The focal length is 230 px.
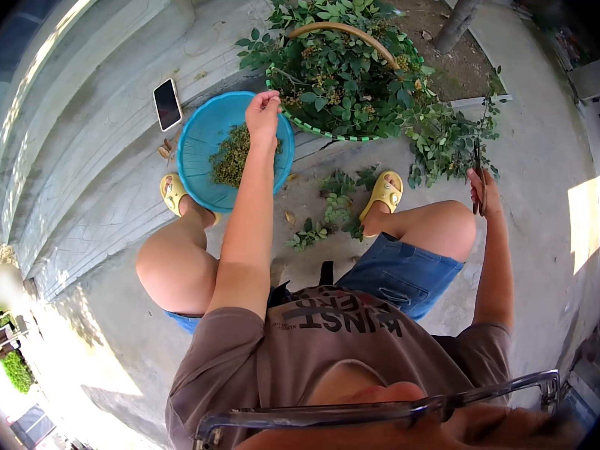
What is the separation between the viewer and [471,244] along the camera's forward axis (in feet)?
1.174

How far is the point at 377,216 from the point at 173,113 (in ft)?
2.336

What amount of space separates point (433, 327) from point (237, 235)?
39.45 inches

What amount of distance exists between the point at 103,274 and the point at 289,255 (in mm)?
1185

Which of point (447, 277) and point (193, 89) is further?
point (193, 89)

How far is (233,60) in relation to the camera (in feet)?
1.671

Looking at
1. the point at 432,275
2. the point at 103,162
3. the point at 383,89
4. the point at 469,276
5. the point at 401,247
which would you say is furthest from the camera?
the point at 469,276

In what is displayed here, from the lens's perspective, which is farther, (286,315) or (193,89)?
(193,89)

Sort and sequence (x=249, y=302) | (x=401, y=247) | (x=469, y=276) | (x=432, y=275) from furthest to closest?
1. (x=469, y=276)
2. (x=401, y=247)
3. (x=432, y=275)
4. (x=249, y=302)

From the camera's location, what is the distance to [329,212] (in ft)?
2.817

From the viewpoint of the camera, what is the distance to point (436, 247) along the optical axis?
14.86 inches

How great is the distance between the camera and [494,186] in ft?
1.155

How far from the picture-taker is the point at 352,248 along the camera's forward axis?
0.867 meters

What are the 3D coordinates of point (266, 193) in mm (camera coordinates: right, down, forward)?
(-58, -54, 393)

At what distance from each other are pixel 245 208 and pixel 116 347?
173.3 centimetres

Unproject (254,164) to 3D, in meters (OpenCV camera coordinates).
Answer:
(-0.078, -0.105, 0.384)

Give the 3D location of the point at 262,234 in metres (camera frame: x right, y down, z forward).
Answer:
(-0.062, 0.015, 0.377)

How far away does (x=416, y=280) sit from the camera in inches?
15.75

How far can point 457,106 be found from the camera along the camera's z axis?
717 mm

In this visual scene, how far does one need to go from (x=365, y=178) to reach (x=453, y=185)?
383 millimetres

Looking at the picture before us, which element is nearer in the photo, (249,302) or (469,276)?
(249,302)

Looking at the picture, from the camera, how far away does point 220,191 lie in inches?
29.68

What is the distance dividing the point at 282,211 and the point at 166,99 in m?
0.579
